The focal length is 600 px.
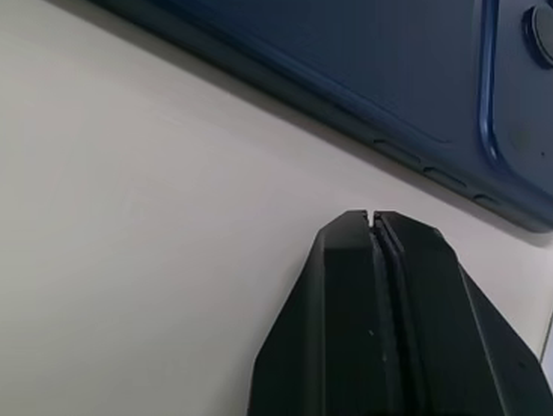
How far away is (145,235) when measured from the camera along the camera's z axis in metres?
0.085

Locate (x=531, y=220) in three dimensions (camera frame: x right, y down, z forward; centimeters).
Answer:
(5.8, 0.3, 13.2)

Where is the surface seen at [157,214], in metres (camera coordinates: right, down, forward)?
(-0.017, 0.001, 0.086)

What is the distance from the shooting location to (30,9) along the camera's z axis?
8.1cm

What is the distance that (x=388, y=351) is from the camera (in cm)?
6.3

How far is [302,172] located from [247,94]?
1.6 centimetres

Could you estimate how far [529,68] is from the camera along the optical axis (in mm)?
135

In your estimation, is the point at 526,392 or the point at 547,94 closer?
the point at 526,392

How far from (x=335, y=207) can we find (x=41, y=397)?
0.054 m

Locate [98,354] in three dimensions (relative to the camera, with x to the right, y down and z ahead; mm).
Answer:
(-23, 19, 79)

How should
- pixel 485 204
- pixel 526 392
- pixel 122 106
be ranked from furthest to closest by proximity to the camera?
pixel 485 204 > pixel 122 106 > pixel 526 392

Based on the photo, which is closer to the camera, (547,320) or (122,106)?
(122,106)

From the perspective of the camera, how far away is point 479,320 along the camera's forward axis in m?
0.069

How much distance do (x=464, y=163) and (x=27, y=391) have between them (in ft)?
0.278

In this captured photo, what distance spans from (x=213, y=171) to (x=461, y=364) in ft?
0.157

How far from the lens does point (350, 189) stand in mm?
108

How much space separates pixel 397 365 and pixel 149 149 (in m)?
0.047

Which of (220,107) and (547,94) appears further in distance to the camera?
(547,94)

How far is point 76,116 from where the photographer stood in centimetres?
8.2

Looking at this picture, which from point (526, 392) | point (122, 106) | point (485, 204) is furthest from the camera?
point (485, 204)

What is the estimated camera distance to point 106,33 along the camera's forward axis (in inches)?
3.40

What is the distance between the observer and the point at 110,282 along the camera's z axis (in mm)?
81

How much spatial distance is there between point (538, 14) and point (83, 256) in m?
0.118
